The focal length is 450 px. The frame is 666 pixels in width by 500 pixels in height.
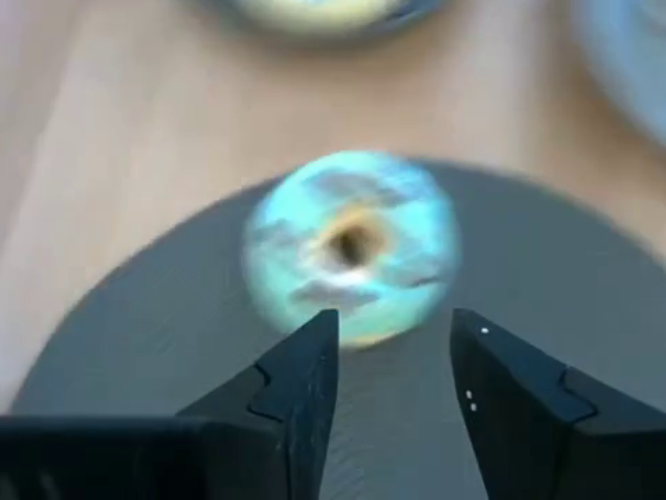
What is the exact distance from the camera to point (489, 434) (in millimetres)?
81

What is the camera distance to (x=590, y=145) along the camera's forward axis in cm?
21.5

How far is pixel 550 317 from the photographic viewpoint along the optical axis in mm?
206

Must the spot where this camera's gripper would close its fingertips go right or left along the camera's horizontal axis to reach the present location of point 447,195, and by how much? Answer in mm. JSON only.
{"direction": "right", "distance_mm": 39}

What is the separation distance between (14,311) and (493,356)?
224 mm

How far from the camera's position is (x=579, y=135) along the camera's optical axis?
0.216 metres

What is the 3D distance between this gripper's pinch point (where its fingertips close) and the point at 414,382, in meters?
0.107

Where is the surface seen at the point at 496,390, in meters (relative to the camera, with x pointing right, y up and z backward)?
(0.029, -0.025, -0.077)

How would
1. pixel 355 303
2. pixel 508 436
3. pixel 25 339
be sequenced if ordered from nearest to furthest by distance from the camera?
1. pixel 508 436
2. pixel 355 303
3. pixel 25 339

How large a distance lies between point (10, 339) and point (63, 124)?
105mm

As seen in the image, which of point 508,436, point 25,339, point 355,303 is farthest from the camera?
point 25,339

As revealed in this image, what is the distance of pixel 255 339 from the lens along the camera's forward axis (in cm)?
20.9

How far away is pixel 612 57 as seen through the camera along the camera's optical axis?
216 millimetres

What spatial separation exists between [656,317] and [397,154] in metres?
0.147

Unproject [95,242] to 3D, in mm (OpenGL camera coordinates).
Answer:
(-112, 4, -218)

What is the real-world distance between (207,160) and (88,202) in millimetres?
60

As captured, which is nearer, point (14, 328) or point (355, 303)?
point (355, 303)

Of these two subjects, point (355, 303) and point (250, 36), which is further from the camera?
point (250, 36)

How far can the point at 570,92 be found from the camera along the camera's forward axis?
0.717 feet

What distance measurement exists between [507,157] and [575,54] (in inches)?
2.58

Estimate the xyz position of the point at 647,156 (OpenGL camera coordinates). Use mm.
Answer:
(156, 47, -214)

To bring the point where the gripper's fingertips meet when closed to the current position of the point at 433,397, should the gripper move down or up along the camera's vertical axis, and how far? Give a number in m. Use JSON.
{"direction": "down", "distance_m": 0.048}

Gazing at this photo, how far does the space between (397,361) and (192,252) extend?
10.9 centimetres

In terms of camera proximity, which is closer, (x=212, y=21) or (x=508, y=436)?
(x=508, y=436)

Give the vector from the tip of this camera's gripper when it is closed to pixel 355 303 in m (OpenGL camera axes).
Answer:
(-0.006, -0.003, -0.083)

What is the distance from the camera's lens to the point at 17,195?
222mm

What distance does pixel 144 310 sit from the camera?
213 millimetres
